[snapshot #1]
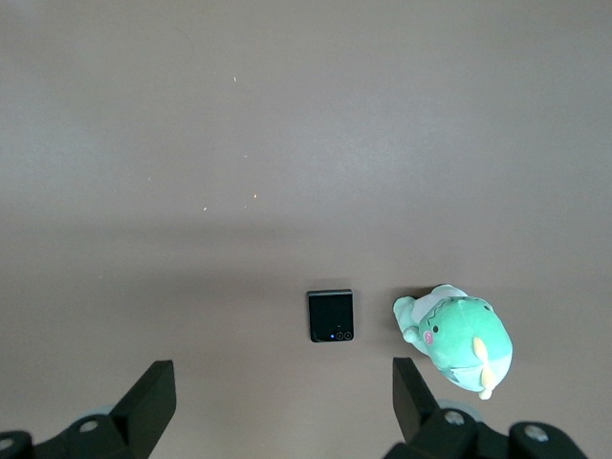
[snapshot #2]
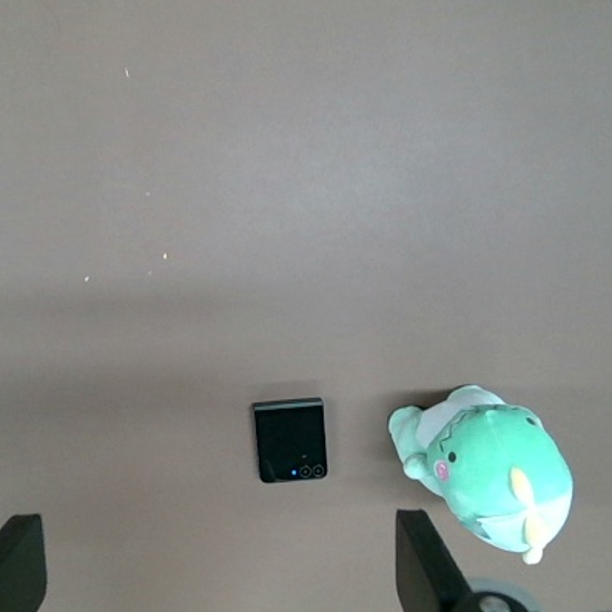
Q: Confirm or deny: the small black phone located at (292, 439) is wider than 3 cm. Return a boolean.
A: True
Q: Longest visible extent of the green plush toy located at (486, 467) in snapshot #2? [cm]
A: The maximum extent of the green plush toy located at (486, 467) in snapshot #2 is roughly 15.1 cm.
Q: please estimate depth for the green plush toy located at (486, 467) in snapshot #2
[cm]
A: The picture puts the green plush toy located at (486, 467) in snapshot #2 at a depth of 44.2 cm.
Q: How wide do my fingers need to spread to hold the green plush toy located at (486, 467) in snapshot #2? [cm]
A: Width-wise, the green plush toy located at (486, 467) in snapshot #2 comes in at 9.9 cm.
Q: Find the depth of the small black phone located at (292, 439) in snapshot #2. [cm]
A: The estimated depth of the small black phone located at (292, 439) in snapshot #2 from the camera is 60.5 cm.
